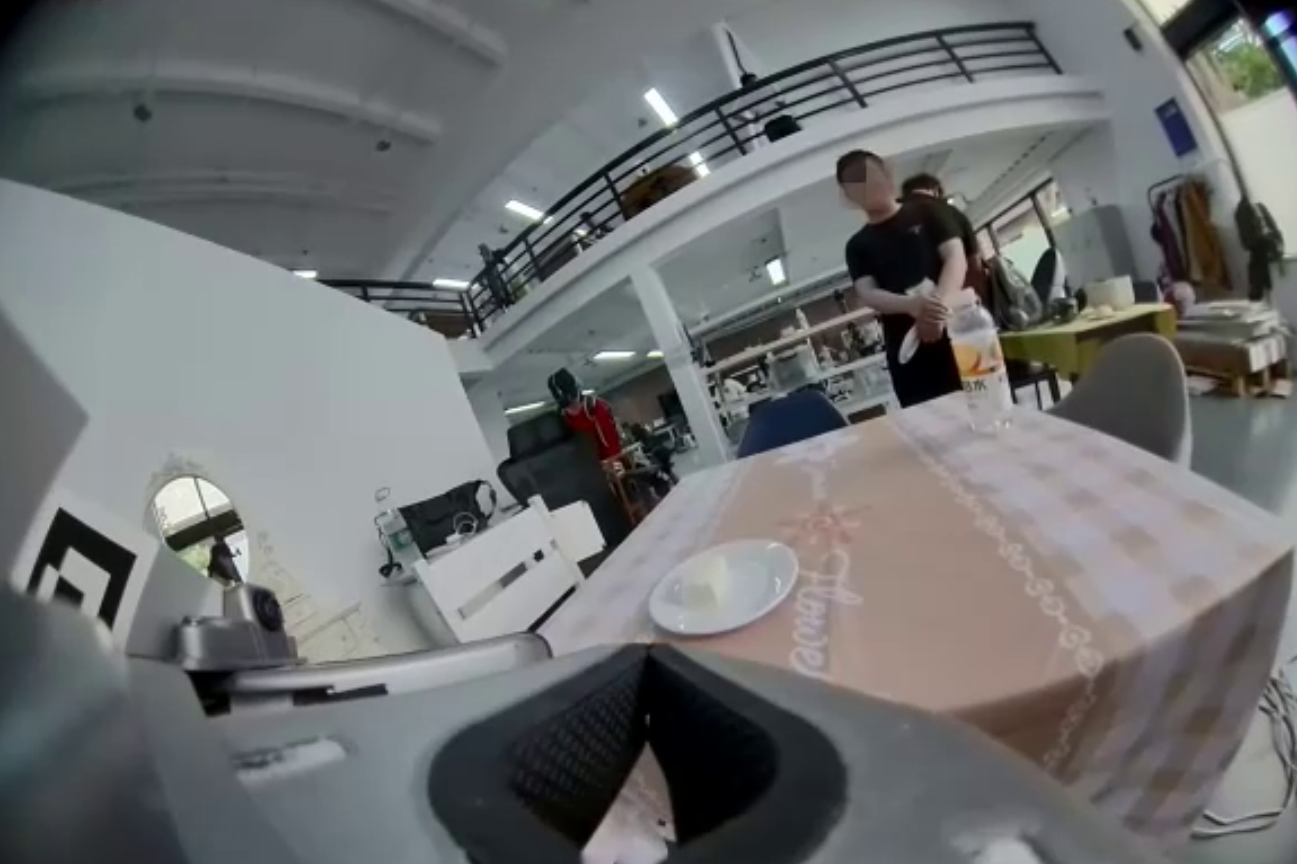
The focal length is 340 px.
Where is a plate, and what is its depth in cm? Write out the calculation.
Pixel: (722, 585)
Endpoints: (655, 622), (793, 553)
Size in pixels = √((793 - 655)² + (622 - 553)²) = 154 px
Physical size ≈ 14.7 cm
Depth = focal length · physical size / size in pixels = 340 · 14.7 / 154 = 32.5 cm
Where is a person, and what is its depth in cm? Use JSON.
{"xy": [901, 267], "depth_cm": 84.9}
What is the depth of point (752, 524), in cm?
43.2
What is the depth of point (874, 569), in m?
0.245
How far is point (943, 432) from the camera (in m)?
0.425
